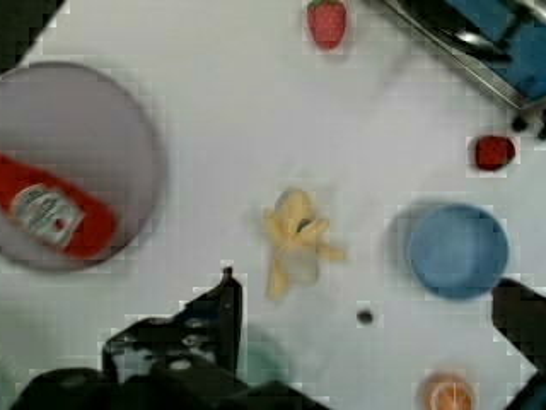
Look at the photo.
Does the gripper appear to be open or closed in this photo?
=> It appears open.
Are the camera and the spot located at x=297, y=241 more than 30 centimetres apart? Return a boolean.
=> True
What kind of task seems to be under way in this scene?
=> Apparently tabletop pick-and-place.
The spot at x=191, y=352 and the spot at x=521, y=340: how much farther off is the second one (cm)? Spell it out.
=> Four centimetres
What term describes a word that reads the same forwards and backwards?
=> A palindrome.
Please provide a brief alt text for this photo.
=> Overhead view of assorted small items on a white surface
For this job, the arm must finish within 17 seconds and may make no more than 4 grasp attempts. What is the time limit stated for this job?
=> The arm must finish within 17 seconds.
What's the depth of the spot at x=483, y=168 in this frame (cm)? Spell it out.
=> Sixty-one centimetres
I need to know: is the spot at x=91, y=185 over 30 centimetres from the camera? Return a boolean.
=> True
